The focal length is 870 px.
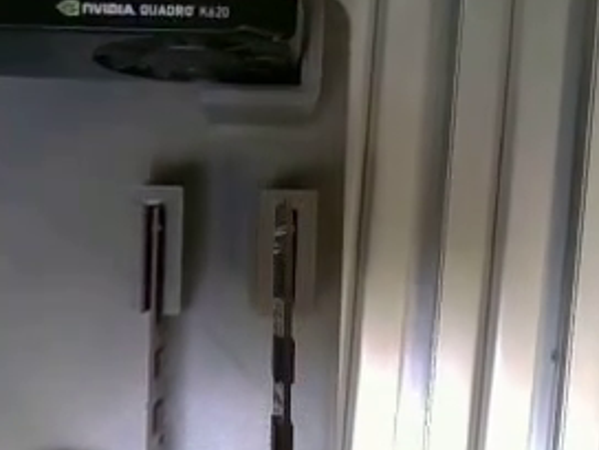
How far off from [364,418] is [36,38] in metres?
0.143

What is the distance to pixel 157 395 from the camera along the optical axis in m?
0.251

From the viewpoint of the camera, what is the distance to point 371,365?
260mm

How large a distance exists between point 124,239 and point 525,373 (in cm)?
12.5

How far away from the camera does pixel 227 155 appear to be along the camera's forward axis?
255 millimetres

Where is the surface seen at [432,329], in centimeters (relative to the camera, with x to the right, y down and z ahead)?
(3.9, 3.1, 26.1)

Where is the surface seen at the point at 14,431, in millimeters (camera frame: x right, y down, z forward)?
(-86, 62, 252)

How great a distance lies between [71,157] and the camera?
254 mm

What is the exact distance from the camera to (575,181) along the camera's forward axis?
26.3cm

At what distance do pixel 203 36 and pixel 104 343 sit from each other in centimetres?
10.6

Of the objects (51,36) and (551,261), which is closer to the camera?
(51,36)

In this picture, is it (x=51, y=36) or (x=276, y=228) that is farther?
(x=276, y=228)

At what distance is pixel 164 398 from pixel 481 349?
95mm

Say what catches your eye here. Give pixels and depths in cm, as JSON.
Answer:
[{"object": "green card", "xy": [67, 7], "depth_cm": 18.3}, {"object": "ram", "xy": [153, 418], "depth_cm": 25.0}]

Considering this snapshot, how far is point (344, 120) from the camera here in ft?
0.847

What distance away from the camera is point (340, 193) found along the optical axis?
0.846 ft

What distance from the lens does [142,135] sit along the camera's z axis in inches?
10.04
